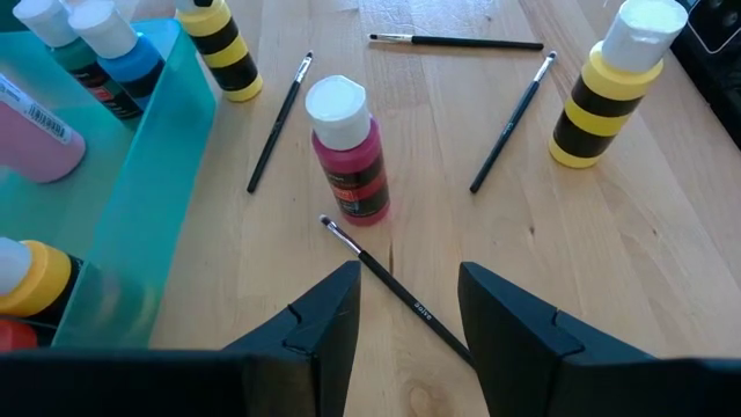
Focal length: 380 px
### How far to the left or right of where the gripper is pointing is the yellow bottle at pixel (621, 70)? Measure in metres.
0.109 metres right.

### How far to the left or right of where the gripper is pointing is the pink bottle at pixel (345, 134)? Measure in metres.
0.023 metres left.

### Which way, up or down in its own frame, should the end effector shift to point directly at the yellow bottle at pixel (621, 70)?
Up.

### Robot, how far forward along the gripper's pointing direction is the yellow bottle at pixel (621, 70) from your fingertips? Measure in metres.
0.096 metres.

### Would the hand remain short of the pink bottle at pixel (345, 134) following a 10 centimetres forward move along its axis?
No.

